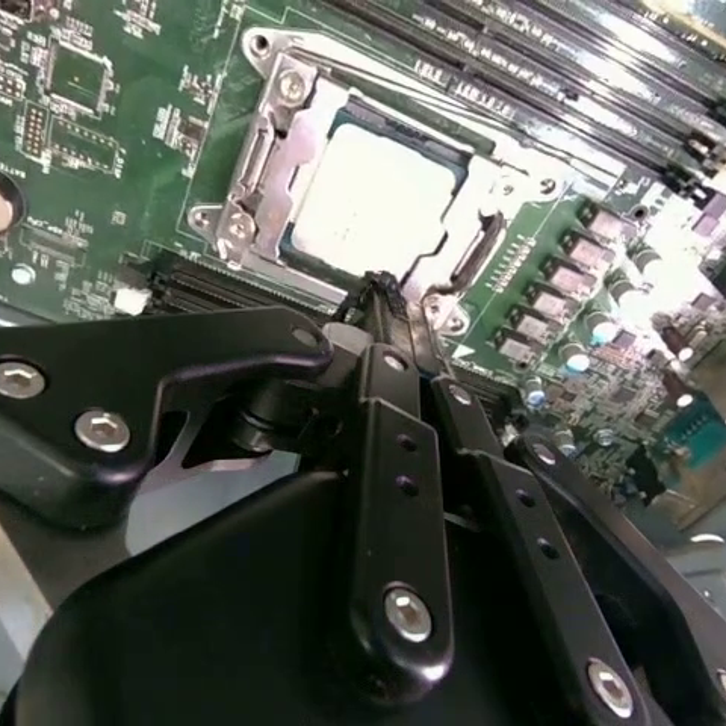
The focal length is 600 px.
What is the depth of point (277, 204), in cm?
18.5
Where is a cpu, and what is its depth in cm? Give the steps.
Position in the image: (371, 204)
Endpoints: (314, 179), (438, 241)
Span in the image = √((438 - 314)² + (241 - 179)²) = 139 px
Actual span ≈ 4.3 cm
Depth = focal length × actual span / span in the image = 600 × 4.3 / 139 = 18.6 cm
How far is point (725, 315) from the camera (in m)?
0.210
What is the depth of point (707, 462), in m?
0.232
